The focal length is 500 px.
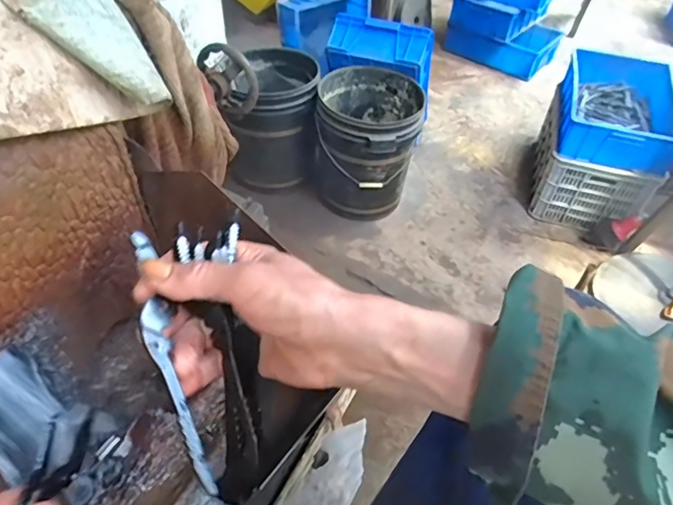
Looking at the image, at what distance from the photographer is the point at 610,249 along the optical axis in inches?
73.31

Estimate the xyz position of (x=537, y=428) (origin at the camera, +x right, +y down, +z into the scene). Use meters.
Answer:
(0.103, 0.090, 0.256)

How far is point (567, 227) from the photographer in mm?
1957

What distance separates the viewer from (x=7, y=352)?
1.447ft

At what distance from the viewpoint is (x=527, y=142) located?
7.809 feet

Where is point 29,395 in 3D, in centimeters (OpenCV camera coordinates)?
(-28.6, 13.3, 46.3)

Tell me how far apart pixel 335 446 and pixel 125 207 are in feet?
1.131

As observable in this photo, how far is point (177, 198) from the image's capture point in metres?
0.530

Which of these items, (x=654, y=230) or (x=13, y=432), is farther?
(x=654, y=230)

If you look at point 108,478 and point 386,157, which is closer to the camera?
point 108,478

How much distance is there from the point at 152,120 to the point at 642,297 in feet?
5.382

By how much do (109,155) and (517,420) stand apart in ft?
1.459

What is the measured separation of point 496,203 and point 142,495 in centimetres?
187.7

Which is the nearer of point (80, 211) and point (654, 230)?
point (80, 211)

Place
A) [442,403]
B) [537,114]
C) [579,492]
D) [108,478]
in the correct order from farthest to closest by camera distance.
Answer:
[537,114]
[108,478]
[442,403]
[579,492]

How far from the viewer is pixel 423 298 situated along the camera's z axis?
1660 mm

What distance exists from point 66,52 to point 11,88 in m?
0.063

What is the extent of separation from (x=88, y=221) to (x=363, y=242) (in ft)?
4.411

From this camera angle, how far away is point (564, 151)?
69.79 inches

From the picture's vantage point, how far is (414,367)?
0.288 metres

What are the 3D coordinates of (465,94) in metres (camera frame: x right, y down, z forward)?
(0.682, -0.840, 2.661)

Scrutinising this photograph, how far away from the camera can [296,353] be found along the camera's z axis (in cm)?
28.9

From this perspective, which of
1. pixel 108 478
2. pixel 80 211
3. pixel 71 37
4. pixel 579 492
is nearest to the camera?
pixel 579 492
